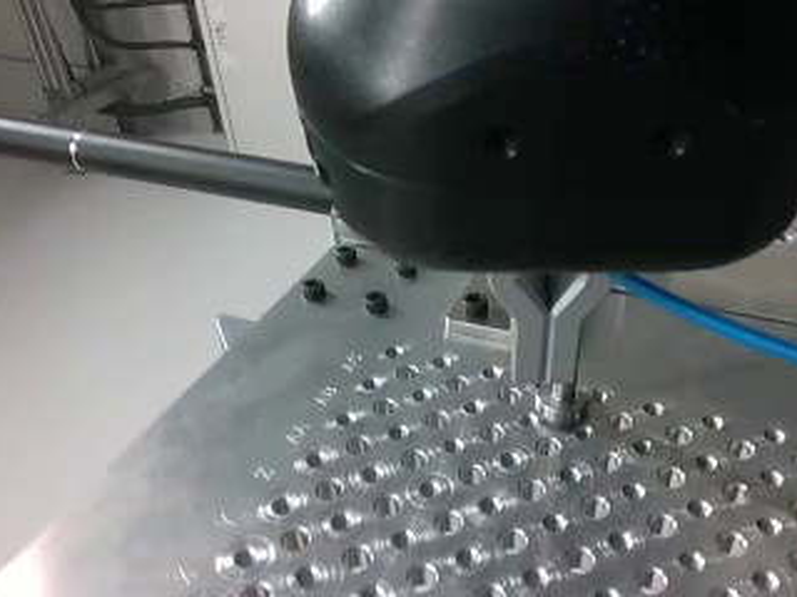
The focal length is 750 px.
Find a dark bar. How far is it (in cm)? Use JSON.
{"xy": [135, 162], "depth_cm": 51.2}
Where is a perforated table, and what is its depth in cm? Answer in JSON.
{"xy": [447, 498], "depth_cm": 23.3}
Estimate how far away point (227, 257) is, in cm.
162.9
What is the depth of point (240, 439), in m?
0.254
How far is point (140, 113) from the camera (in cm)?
205.1
